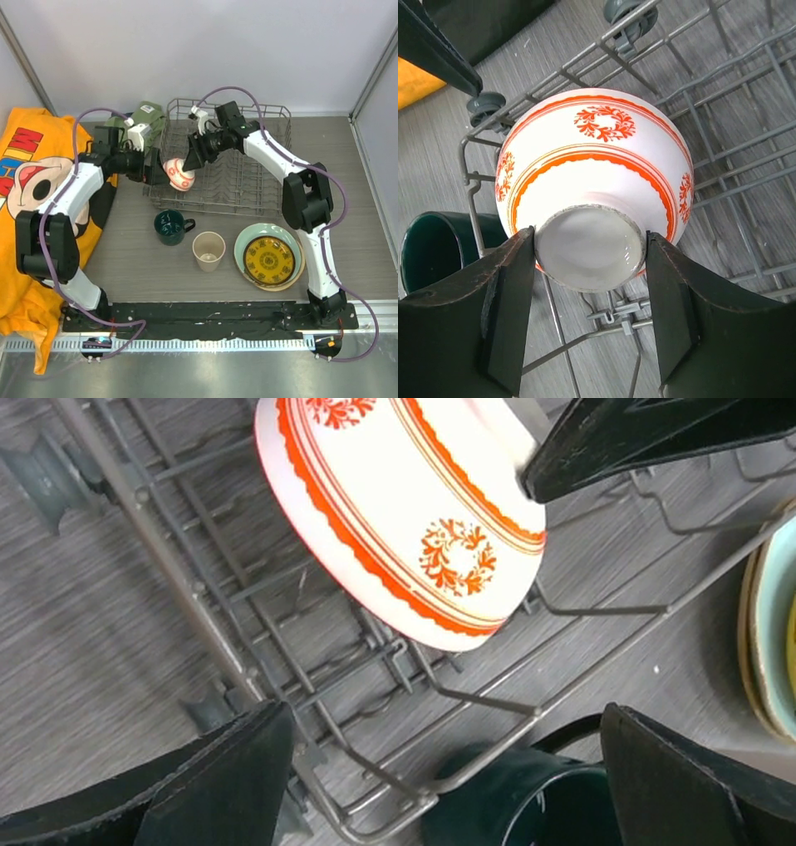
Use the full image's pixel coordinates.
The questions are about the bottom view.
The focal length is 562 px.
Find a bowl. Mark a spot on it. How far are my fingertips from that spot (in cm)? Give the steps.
Where the fingertips would meet: at (445, 714), depth ~ 14.9 cm
Bowl: at (400, 499), depth ~ 15.0 cm
Forward = object depth - fingertip depth = 15.0 - 14.9 = 0.1 cm
Right of the fingertips ~ -1.2 cm
Down from the fingertips ~ -5.7 cm
Total distance = sqrt(forward**2 + right**2 + down**2) = sqrt(0.1**2 + (-1.2)**2 + (-5.7)**2) = 5.8 cm
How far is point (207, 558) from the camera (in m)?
0.252
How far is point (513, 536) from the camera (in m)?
0.168
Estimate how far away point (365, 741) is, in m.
0.287
